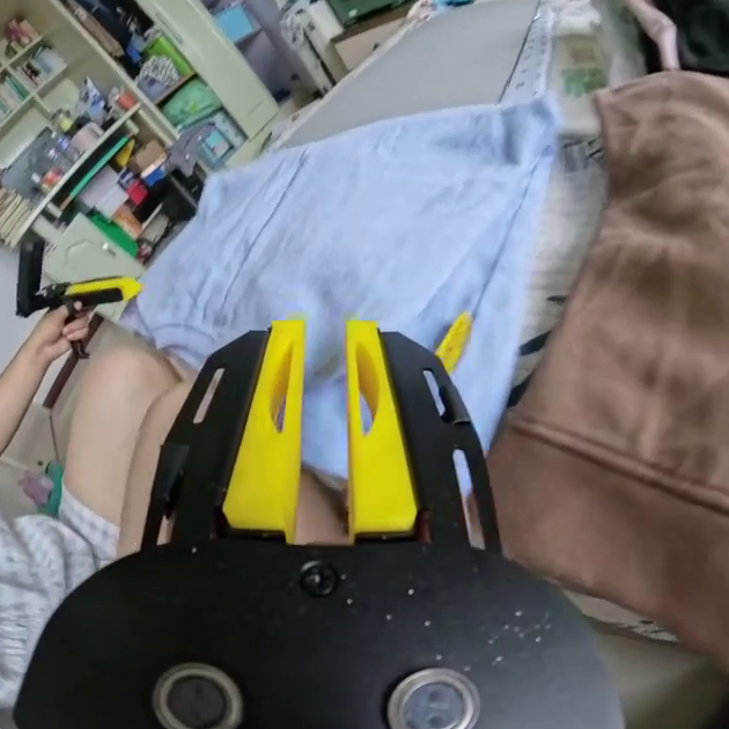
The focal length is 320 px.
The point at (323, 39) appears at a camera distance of 141 centimetres.
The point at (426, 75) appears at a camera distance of 47 centimetres.
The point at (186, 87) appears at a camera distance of 160 centimetres.
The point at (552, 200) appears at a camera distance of 25 centimetres.
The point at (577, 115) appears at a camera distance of 28 centimetres.
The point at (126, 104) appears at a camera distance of 134 centimetres.
